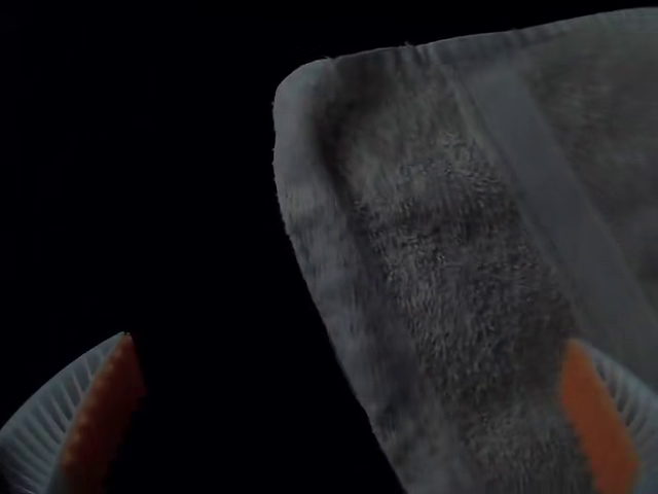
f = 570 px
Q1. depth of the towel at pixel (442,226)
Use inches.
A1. About 6.2 inches.

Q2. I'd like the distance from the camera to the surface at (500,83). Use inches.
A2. About 7.0 inches.

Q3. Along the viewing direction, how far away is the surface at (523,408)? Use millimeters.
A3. About 143 millimeters.

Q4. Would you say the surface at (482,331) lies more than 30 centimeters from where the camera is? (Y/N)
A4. N.

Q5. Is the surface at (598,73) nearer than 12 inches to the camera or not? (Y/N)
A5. Y.

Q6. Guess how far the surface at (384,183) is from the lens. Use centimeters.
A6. About 16.1 centimeters.

